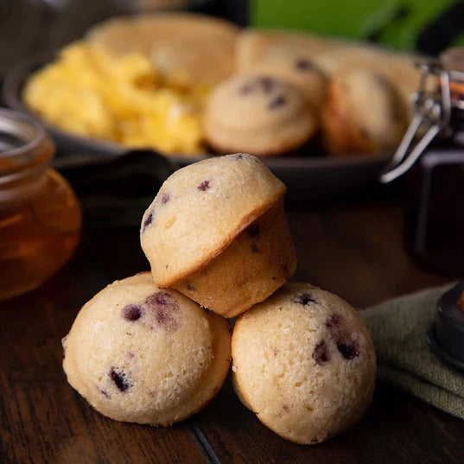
Query: Assess if the scrambled egg at (117, 101) is at a larger distance from the camera than the mini muffin at (146, 353).
Result: Yep
Query: Distance from the mini muffin at (146, 353) to the scrambled egg at (117, 101)? Tell me briefly.
Result: Just about 29.4 centimeters.
Query: Which is nearer in depth, pixel (382, 343) or the dark plate? Tell me briefly.
Result: Looks like pixel (382, 343).
Query: Tell me how far into the scene pixel (94, 235) sits, measured from the camera. Answer in a sentence.
Result: I'd estimate 48.4 centimeters.
Query: Say the depth of pixel (51, 58). Answer in a sentence.
Result: I'd estimate 71.2 centimeters.
Query: How far from the camera would you say pixel (126, 259) is? Tell me briefly.
Result: Maybe 46.4 centimeters.
